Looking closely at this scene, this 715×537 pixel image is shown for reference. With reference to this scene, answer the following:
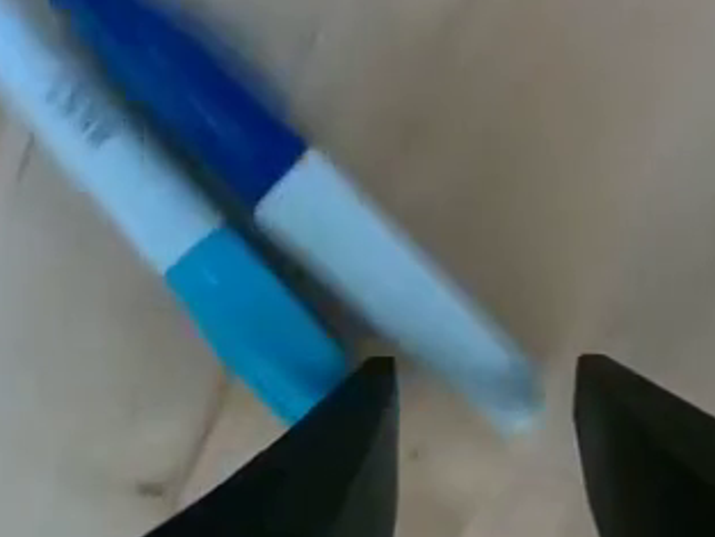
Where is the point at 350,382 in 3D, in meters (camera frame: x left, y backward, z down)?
(0.001, -0.095, 0.014)

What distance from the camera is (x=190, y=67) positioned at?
104mm

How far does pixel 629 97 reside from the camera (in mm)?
104

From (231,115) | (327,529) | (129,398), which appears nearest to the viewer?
(327,529)

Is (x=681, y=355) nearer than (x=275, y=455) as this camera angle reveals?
No

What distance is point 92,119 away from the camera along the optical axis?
0.107 meters

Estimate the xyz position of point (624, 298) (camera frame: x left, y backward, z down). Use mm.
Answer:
(-41, -110, 4)

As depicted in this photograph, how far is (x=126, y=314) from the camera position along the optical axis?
0.398 ft

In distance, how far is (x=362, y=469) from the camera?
0.073 m

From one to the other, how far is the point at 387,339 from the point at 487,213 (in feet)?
0.079

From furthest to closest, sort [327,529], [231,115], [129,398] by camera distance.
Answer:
[129,398] > [231,115] > [327,529]

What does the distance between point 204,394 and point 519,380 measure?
1.98 inches

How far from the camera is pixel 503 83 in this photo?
10.6 cm

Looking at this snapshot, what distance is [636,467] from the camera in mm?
81

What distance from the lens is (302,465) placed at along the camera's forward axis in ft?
0.239

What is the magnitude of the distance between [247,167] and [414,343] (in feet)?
0.112

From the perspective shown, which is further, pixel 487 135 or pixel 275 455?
pixel 487 135

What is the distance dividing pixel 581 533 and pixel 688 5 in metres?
0.083

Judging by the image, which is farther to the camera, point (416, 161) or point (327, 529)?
point (416, 161)

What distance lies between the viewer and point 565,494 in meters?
0.117

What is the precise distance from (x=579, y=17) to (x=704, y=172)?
0.029m

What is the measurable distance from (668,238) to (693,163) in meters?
0.012

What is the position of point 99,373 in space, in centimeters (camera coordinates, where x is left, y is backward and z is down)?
(4.1, -12.4, 1.7)
